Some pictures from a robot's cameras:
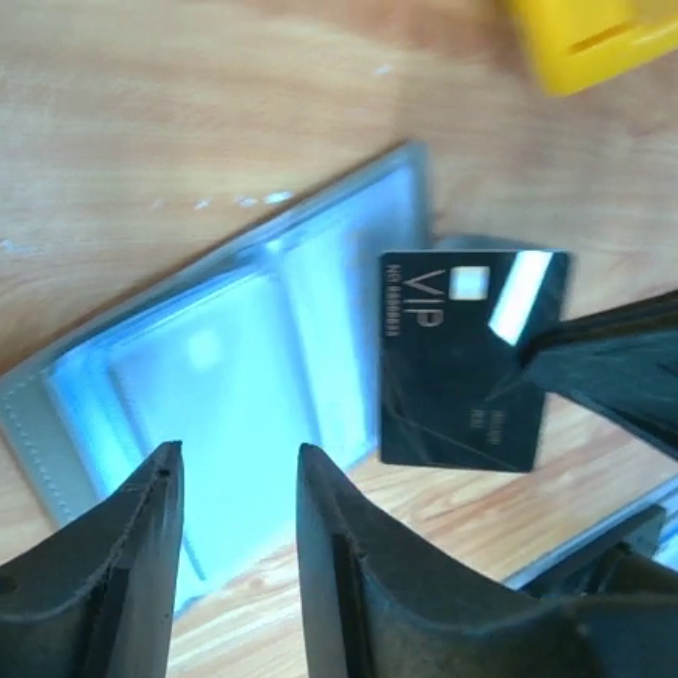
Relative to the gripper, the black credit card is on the right.
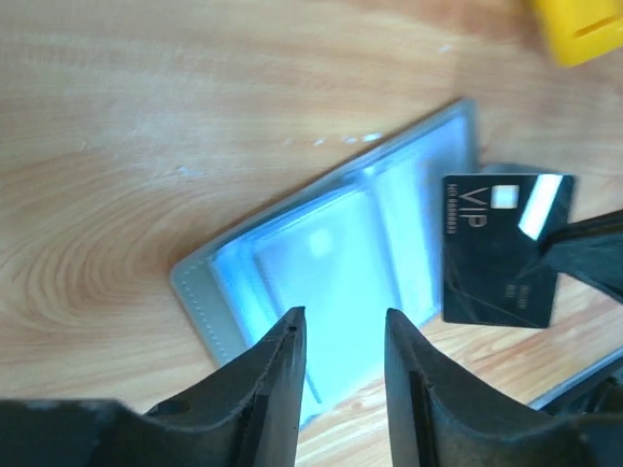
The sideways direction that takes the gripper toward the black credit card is right.
